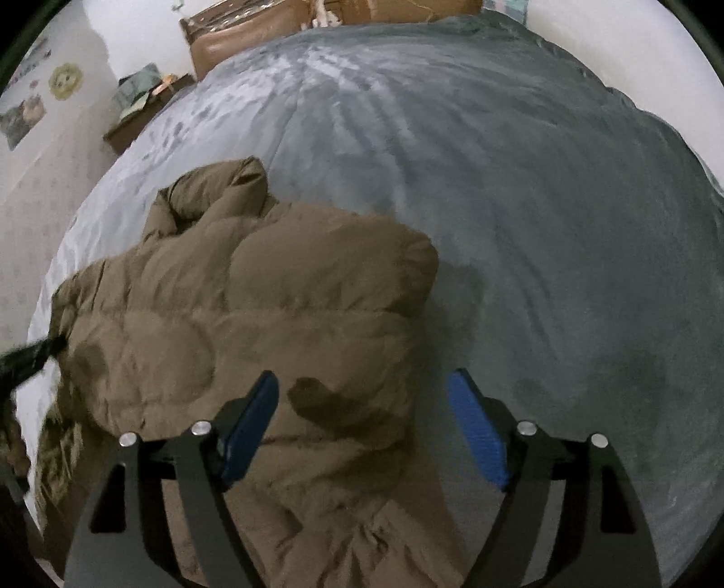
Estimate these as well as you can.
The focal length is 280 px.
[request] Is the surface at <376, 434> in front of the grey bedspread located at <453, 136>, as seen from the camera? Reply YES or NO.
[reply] YES
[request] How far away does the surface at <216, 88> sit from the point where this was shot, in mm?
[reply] 774mm
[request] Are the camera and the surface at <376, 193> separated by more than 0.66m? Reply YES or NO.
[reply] NO
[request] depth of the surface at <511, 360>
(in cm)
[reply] 17.4cm
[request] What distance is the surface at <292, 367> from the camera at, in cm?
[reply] 13.6cm
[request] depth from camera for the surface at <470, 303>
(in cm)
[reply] 20.2cm
